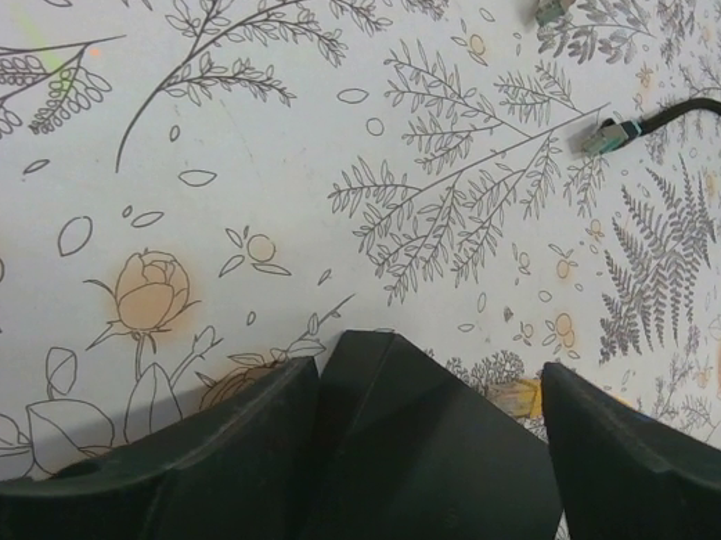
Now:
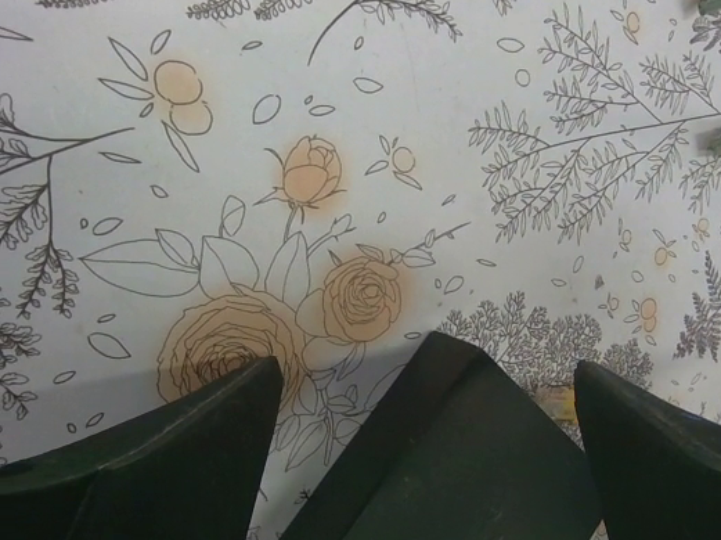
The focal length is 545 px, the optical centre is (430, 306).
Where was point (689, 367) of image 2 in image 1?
[617, 368]
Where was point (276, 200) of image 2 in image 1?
[114, 336]
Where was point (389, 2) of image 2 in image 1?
[200, 80]
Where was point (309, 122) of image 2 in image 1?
[134, 236]
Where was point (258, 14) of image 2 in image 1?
[35, 128]
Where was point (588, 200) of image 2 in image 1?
[476, 234]
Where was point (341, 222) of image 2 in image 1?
[203, 337]
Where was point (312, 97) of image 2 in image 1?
[130, 207]
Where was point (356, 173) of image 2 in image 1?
[208, 278]
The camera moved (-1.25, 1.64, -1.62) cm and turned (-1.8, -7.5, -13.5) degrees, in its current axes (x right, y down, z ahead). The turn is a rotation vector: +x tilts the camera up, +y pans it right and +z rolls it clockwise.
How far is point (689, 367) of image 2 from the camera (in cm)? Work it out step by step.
Match in image 1: (617, 368)
Lens distortion: small
Without the rotation = (617, 368) rotated by (1.8, 7.5, 13.5) degrees = (680, 406)
Parallax in y = 406 - 367 = 39 px
Pixels from centre = 406 - 306 = 100 px
Depth = (focal length * move down - pixels from centre * move ahead) / parallax = (545 * 1.64 - 100 * (-1.62)) / 39 = (893.8 - (-162)) / 39 = 1055.8 / 39 = 27.1 cm
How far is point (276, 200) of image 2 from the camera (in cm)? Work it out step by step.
Match in image 1: (114, 336)
Lens distortion: small
Without the rotation = (114, 336) rotated by (1.8, 7.5, 13.5) degrees = (206, 256)
Parallax in x = 206 - 276 = -70 px
Pixels from centre = 206 - 430 = -224 px
Depth = (focal length * move right - pixels from centre * move ahead) / parallax = (545 * (-1.25) - (-224) * (-1.62)) / (-70) = (-681.25 - 362.88) / (-70) = -1044.13 / (-70) = 14.9 cm
